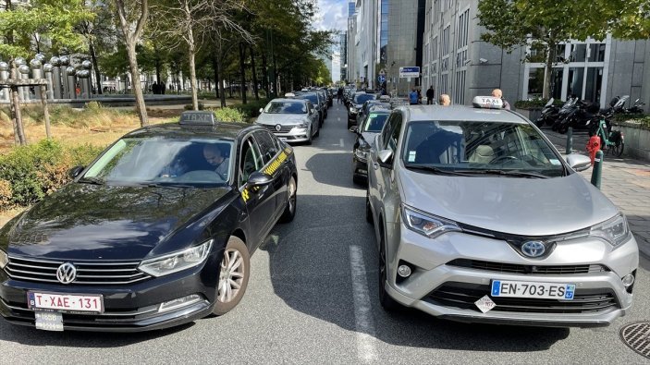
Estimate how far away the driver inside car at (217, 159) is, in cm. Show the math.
Endpoints: (204, 146), (227, 178)
Physical size ~ 40.6 cm
Size in pixels = sqrt((227 - 204)**2 + (178 - 146)**2) = 39 px
Focal length ~ 490 px
Distance from the camera = focal length * physical size / size in pixels = 490 * 40.6 / 39 = 510.1 cm
